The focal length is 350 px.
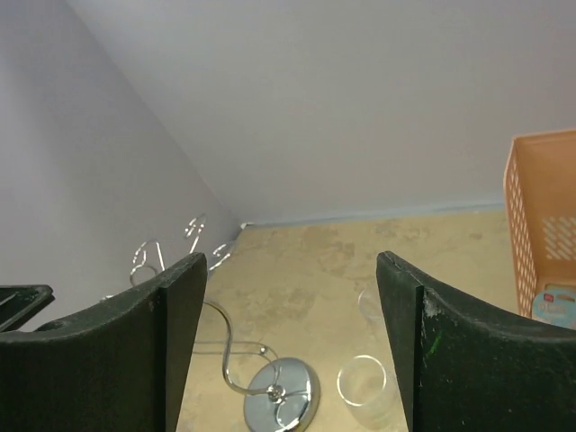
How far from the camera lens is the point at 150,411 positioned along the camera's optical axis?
92 millimetres

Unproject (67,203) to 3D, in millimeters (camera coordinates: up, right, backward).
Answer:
(38, -514, -795)

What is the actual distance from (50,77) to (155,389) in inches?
37.04

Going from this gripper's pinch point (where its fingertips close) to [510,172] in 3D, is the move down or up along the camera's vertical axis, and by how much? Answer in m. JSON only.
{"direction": "up", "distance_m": 0.071}

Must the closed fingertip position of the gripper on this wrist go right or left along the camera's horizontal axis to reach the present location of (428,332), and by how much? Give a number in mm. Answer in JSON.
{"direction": "right", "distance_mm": 37}

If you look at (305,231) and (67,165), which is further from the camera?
(305,231)

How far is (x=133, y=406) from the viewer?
82mm

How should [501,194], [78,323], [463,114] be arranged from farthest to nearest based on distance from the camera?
[501,194] → [463,114] → [78,323]

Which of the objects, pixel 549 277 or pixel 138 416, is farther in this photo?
pixel 549 277

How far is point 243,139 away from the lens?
2.985ft

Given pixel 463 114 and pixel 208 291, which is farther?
pixel 208 291

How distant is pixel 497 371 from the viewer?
0.06 meters

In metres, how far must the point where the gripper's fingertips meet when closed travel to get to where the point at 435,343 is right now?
0.07

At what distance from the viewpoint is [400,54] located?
1.983 feet

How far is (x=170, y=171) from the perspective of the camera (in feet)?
3.31

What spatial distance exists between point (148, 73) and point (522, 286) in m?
0.91

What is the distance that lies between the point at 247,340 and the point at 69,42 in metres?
0.81

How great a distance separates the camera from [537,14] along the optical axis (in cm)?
49.0

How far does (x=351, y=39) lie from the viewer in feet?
2.03

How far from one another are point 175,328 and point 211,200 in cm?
103.5

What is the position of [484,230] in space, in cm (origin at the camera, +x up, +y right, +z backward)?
(-2.0, 37.1, -68.3)

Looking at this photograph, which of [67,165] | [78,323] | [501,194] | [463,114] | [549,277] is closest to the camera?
[78,323]

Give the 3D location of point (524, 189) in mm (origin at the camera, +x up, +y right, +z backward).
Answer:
(41, 299, -454)

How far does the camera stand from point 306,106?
760 millimetres

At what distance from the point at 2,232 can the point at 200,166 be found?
0.51m

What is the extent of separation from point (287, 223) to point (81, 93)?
622 mm

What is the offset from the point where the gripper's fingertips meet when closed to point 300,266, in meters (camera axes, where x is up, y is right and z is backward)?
(-0.098, 0.016, -0.725)
